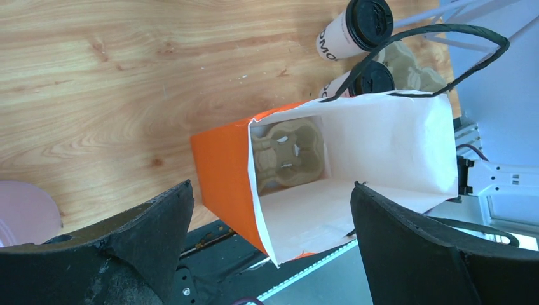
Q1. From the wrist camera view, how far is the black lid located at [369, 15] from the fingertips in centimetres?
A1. 40.0 centimeters

